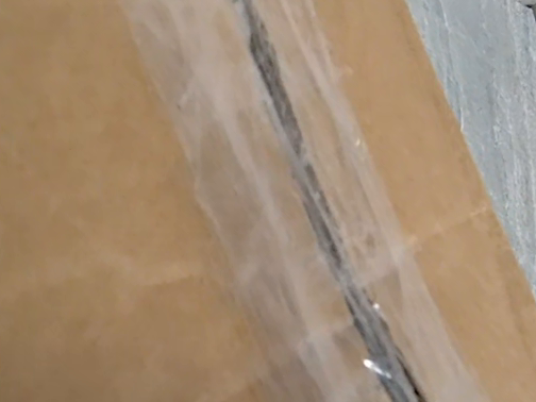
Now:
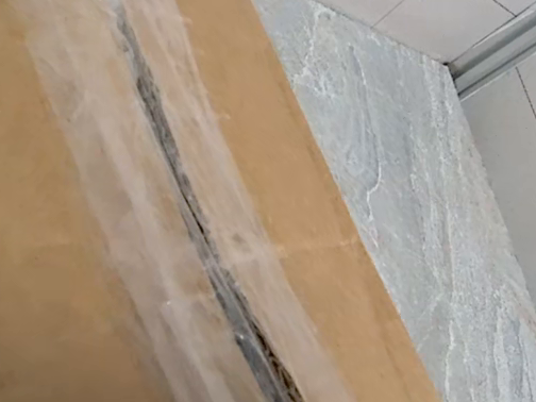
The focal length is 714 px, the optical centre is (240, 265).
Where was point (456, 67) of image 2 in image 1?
out of view
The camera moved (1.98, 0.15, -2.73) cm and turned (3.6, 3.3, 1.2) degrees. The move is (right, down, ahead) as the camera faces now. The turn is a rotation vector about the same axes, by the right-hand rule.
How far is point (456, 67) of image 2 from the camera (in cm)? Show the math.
Same point in image 1: out of view, so can't triangulate
Estimated depth ≈ 79.4 cm
